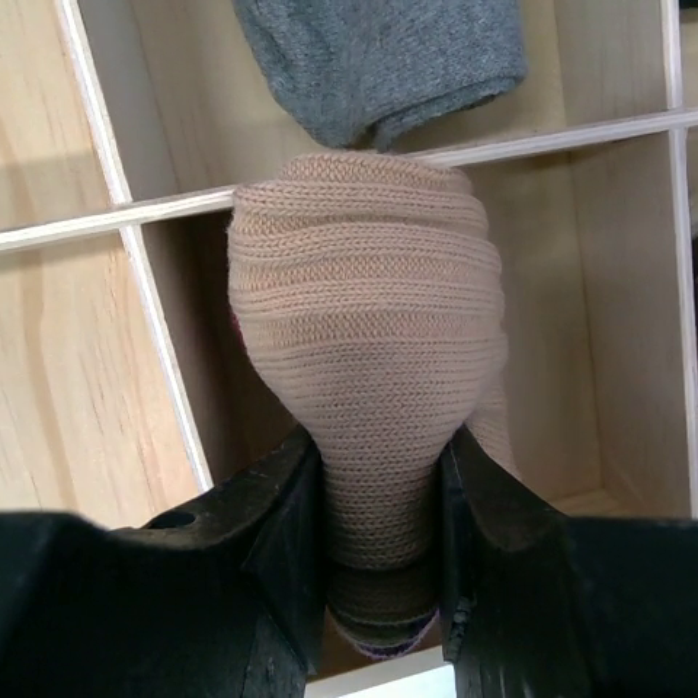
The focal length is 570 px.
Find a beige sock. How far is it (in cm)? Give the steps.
Position in the image: (368, 291)
Edge pixels: (322, 154), (434, 480)
Apparent span = √((434 − 322)² + (480 − 154)²) = 345 px
Actual span ≈ 6.2 cm
Depth = focal length × actual span / apparent span = 570 × 6.2 / 345 = 10.2 cm
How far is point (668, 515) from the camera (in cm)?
14.7
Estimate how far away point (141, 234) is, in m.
0.10
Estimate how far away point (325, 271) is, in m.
0.10
